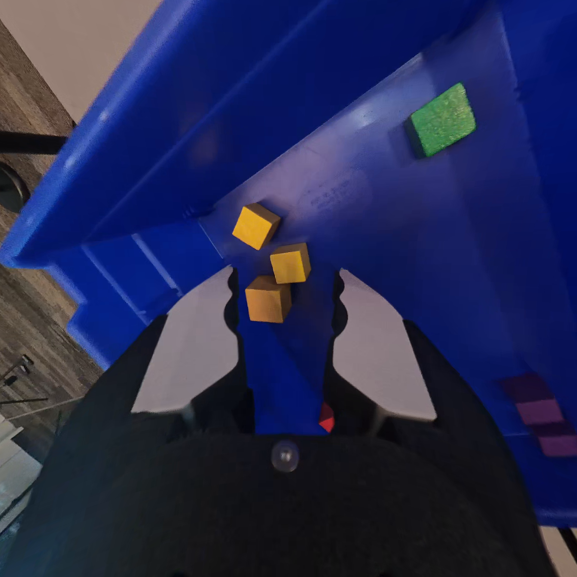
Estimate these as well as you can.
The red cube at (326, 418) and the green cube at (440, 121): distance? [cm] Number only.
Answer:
21.2
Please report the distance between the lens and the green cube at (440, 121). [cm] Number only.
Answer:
10.3
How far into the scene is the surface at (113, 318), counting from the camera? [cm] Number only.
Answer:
11.4
